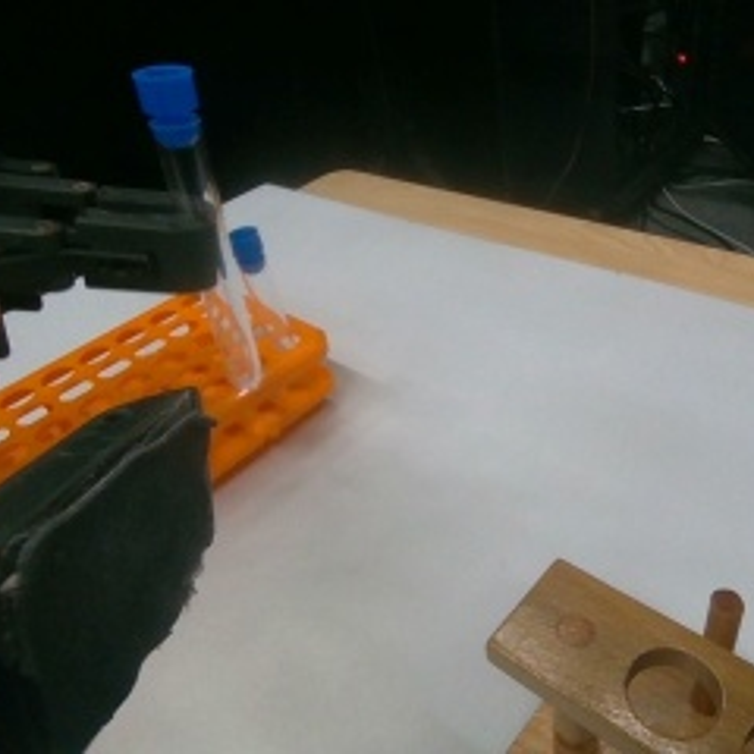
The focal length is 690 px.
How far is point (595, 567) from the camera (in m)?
0.295
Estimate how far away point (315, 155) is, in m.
1.621
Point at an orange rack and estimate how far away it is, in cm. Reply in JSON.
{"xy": [155, 356], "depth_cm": 38.0}
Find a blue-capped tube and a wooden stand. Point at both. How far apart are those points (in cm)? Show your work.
Blue-capped tube: at (164, 83), depth ~ 19.2 cm
Wooden stand: at (645, 683), depth ~ 17.4 cm
Difference in the image plane ~ 20.8 cm
Depth difference = 19.2 - 17.4 = 1.8 cm
Total distance = sqrt(difference in the image plane**2 + depth difference**2) = sqrt(20.8**2 + 1.8**2) = 20.9 cm
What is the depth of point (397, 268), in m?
0.525
